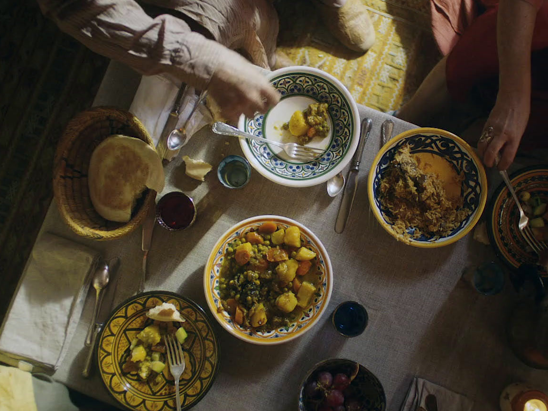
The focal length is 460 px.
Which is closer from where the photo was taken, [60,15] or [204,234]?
[60,15]

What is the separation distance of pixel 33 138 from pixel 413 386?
1.68 metres

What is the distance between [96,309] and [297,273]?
1.70ft

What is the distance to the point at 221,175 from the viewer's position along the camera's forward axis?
4.04ft

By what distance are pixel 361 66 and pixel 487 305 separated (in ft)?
3.55

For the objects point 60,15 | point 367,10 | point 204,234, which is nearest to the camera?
point 60,15

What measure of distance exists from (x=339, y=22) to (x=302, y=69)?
641 mm

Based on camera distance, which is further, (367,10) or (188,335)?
(367,10)

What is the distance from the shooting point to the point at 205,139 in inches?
48.8

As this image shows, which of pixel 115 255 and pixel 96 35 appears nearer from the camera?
pixel 96 35

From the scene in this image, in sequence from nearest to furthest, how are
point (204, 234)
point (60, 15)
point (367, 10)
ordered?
point (60, 15) < point (204, 234) < point (367, 10)

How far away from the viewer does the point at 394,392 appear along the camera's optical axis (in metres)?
1.16

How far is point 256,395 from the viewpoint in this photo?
1.18 metres

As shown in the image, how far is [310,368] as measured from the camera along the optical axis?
1.12 m

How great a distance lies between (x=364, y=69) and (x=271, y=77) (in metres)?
0.77

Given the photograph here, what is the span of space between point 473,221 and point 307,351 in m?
0.53

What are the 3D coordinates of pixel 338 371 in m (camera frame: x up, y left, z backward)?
(-0.40, -0.16, -1.13)

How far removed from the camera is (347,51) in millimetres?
1847

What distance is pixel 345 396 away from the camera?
3.73ft

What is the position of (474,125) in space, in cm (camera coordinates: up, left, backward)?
(25, -62, -139)

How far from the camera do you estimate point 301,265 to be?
1.15 m

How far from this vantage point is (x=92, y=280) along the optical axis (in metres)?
1.22

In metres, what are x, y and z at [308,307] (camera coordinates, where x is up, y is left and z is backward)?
(-0.25, -0.09, -1.14)
